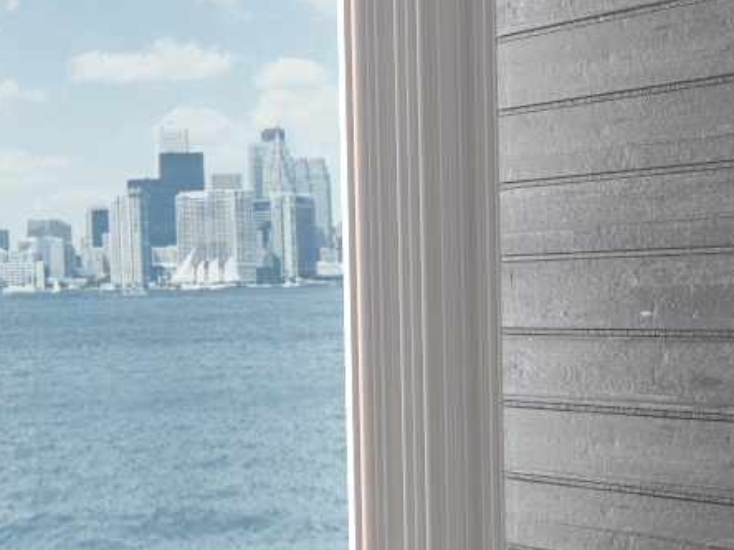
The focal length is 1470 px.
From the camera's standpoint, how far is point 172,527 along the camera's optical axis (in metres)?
31.5

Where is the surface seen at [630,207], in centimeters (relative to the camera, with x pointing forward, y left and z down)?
(240, -41, -11)

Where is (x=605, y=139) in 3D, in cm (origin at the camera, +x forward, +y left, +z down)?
(244, -38, -22)

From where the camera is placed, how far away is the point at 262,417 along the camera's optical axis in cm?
3189

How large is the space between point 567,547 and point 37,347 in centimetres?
2938

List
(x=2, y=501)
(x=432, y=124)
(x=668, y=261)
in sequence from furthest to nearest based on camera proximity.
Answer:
1. (x=2, y=501)
2. (x=432, y=124)
3. (x=668, y=261)

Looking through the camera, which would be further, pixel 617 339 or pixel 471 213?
pixel 471 213

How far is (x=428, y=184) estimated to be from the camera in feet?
10.3

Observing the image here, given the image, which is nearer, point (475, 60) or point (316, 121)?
point (475, 60)

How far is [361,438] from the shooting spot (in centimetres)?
306

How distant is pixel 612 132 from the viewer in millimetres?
2428

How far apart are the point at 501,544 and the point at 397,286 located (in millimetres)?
666

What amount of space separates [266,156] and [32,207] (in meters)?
5.19

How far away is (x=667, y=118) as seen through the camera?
235 centimetres

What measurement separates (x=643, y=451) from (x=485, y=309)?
35.4 inches

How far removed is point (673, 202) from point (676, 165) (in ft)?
0.18

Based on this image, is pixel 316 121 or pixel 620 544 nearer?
pixel 620 544

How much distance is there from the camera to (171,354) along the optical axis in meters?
31.5

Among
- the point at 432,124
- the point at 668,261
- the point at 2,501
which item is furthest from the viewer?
the point at 2,501

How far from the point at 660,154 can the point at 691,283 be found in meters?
0.21

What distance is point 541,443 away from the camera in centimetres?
254

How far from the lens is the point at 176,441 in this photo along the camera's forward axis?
31494mm

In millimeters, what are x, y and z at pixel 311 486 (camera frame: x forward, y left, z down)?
(32082, 1207, 4639)
